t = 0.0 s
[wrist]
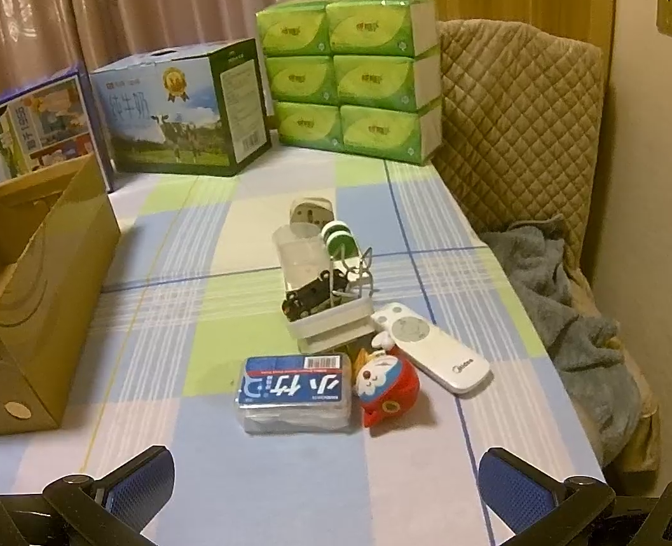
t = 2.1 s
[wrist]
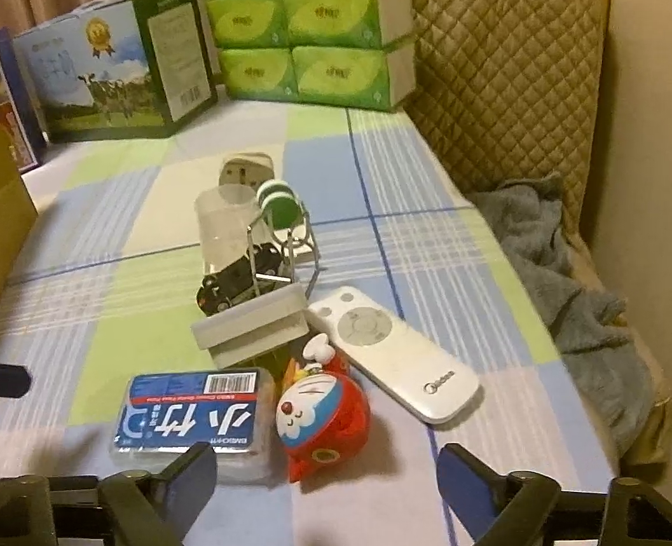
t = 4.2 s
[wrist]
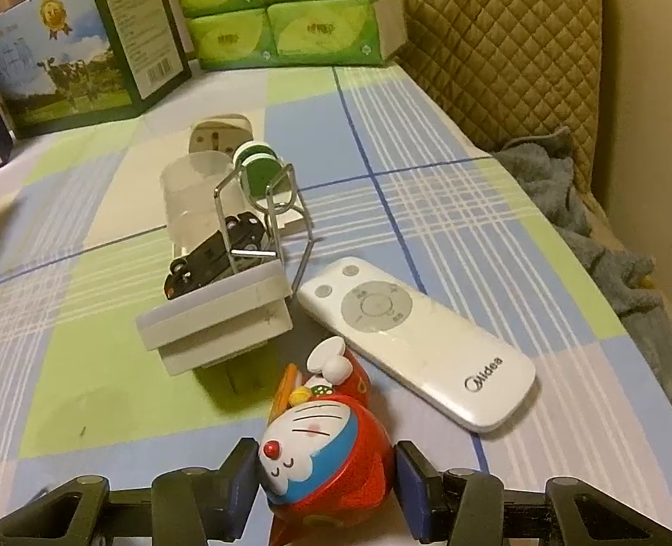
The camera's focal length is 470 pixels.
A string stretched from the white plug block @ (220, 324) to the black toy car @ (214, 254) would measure 3.4 inches.
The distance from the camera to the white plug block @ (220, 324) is 7.2 inches.
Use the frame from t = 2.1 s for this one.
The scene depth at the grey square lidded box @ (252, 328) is 9.8 inches.
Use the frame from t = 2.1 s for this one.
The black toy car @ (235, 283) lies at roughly 12.8 inches from the camera.
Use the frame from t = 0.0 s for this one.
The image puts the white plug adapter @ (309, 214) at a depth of 21.2 inches.
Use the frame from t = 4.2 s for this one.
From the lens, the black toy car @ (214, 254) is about 10.2 inches away.
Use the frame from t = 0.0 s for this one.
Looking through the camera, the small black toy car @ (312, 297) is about 17.5 inches away.
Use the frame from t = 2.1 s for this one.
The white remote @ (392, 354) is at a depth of 10.5 inches.
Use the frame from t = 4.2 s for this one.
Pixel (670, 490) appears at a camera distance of 5.5 inches.
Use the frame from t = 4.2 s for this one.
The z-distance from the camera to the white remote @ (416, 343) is 7.8 inches.
